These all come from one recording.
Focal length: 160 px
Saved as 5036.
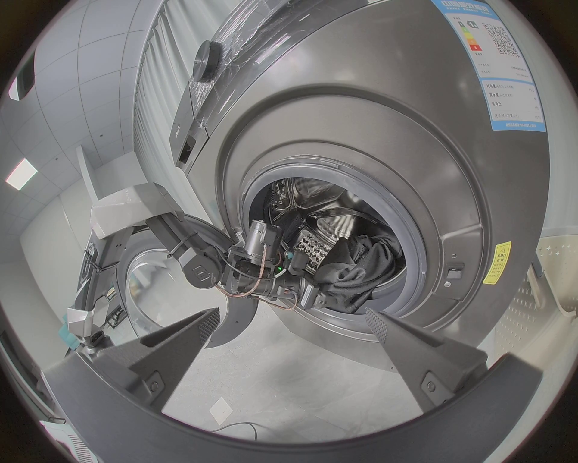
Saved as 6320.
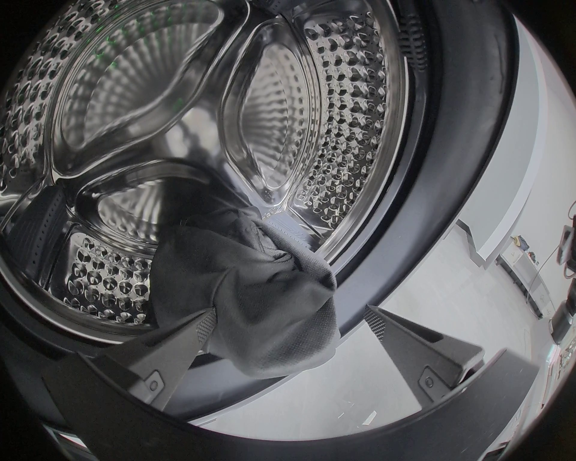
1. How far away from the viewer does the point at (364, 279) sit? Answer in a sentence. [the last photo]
The estimated depth of the point at (364, 279) from the camera is 16.0 centimeters.
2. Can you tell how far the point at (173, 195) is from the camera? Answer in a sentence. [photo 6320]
In camera coordinates, the point at (173, 195) has a depth of 22.5 centimeters.
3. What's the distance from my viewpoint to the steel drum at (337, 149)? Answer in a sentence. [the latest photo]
The steel drum at (337, 149) lies at roughly 28.4 centimeters from the camera.
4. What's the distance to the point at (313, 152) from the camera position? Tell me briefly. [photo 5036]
The depth at the point at (313, 152) is 15.2 centimeters.
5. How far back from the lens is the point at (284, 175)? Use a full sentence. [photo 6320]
The camera's distance to the point at (284, 175) comes out to 37.1 centimeters.
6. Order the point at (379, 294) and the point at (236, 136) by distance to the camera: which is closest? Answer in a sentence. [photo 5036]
Of the point at (379, 294) and the point at (236, 136), the camera is closer to the point at (236, 136).
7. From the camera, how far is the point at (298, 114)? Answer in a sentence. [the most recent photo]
Measured from the camera, the point at (298, 114) is 30.9 centimeters away.
